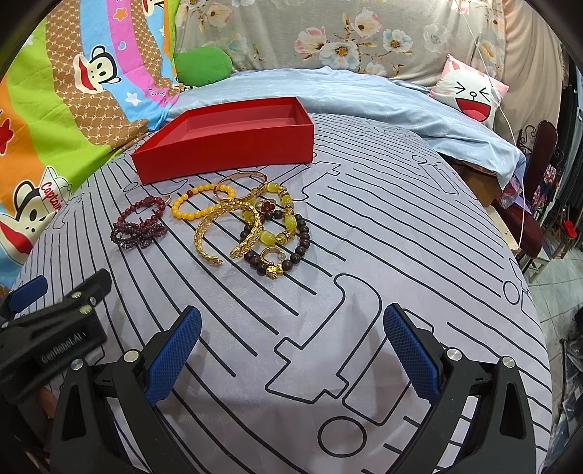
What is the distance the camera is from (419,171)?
26.1 centimetres

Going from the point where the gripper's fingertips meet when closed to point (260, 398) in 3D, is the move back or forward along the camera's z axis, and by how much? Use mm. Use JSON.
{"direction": "back", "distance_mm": 28}

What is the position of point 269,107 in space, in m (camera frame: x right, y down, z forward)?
(-0.048, -0.288, 0.407)

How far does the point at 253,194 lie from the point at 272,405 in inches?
7.38

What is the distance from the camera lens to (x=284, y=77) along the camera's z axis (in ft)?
2.662

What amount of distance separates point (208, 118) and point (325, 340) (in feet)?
1.562

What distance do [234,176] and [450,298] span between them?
251 millimetres

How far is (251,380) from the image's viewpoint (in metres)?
0.109

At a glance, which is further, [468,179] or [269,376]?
[468,179]

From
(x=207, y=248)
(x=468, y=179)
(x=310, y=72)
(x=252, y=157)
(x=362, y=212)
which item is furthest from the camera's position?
(x=310, y=72)

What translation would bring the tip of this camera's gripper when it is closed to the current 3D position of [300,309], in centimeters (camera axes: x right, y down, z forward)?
(0.4, 0.5, 1.2)

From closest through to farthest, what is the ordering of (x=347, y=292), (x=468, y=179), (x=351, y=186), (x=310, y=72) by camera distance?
(x=347, y=292) → (x=351, y=186) → (x=468, y=179) → (x=310, y=72)

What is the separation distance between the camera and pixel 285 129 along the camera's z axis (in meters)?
0.232

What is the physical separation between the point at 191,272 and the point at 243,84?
852mm

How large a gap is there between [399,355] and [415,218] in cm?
15.0

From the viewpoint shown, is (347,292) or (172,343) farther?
(347,292)

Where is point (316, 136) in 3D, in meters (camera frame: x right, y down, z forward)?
(0.038, -0.177, 0.339)

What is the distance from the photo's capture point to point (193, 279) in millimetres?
158

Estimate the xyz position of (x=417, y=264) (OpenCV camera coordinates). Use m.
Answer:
(0.100, 0.015, 0.160)

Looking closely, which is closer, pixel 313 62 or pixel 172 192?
pixel 172 192

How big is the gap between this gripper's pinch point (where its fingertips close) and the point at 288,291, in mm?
22

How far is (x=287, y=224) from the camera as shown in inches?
7.37

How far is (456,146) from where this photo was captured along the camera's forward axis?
454mm

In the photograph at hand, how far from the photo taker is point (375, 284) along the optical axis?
15.1cm

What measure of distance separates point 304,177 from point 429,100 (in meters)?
0.967

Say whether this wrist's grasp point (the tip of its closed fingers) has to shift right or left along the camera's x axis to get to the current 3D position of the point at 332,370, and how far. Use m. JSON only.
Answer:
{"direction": "right", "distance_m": 0.021}

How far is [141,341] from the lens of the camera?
120mm
